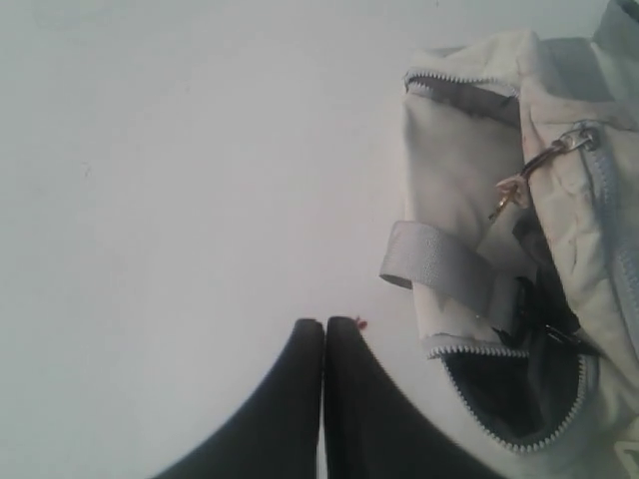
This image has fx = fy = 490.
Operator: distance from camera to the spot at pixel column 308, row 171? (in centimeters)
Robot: 41.1cm from the camera.
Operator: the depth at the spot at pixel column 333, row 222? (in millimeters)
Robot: Its depth is about 391mm.
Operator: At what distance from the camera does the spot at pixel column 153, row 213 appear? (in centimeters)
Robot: The depth is 40.2cm.
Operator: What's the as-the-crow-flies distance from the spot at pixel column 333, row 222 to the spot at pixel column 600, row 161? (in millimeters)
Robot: Estimated: 189mm.
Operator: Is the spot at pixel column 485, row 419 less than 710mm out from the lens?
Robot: Yes
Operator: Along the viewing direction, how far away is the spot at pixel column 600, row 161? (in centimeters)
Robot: Approximately 26.9cm.
